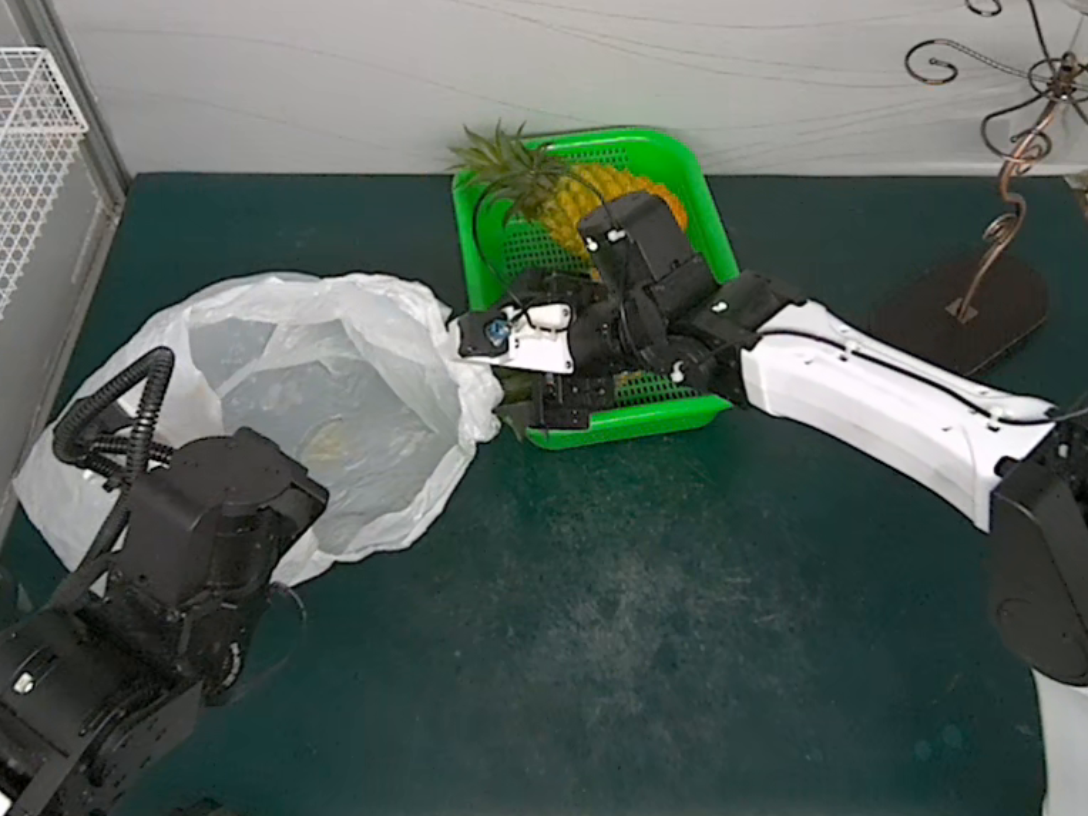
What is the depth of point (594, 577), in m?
0.92
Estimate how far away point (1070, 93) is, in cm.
87.1
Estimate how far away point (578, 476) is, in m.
0.99
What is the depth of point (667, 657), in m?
0.88
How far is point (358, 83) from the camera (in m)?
1.16
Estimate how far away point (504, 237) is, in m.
1.11
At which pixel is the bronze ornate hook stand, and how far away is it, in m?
(991, 294), 1.072 m
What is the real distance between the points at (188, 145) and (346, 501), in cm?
52.0
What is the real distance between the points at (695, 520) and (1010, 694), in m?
0.29
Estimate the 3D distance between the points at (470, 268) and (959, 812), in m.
0.63
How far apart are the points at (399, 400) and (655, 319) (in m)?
0.34
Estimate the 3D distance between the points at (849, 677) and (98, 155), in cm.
96.5
